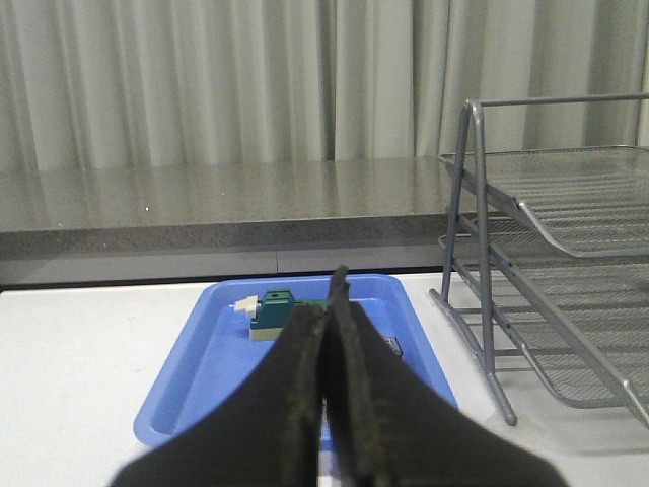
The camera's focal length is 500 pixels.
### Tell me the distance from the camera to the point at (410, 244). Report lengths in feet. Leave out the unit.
2.5

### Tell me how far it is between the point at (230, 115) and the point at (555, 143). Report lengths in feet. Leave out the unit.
2.9

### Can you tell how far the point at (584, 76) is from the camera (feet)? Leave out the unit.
4.2

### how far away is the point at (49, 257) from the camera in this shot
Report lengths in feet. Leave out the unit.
2.5

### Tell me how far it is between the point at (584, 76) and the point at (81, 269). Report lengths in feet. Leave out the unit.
4.0

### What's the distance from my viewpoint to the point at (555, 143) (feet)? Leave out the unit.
4.4

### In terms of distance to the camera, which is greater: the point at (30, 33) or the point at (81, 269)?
point at (30, 33)

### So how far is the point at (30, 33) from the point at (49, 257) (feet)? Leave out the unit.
2.4

